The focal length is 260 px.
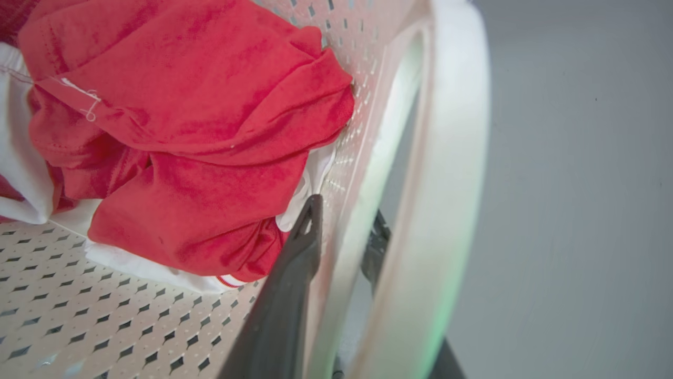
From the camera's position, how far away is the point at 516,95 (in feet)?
1.508

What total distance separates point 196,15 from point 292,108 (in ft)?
0.308

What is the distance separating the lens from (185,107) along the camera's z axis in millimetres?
186

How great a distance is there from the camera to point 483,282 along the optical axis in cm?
41.6

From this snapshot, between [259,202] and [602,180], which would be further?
[602,180]

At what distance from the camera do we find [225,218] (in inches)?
7.52

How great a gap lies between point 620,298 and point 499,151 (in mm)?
329

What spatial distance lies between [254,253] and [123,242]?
0.327ft

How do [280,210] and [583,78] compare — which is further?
[583,78]

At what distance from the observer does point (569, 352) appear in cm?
40.2

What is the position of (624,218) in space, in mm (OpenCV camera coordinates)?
(533, 61, 458)

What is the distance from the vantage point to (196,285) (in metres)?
0.209

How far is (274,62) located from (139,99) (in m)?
0.100

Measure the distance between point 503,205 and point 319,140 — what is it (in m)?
0.384

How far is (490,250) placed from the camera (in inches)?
16.79

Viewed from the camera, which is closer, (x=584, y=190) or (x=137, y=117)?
(x=137, y=117)

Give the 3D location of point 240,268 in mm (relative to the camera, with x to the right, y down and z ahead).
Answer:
(-75, 65, 206)

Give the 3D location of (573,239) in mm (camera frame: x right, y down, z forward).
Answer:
(413, 92, 439)

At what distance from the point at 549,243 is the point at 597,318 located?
0.473 feet

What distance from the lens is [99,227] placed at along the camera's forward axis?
0.639 ft

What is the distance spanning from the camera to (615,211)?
457 mm
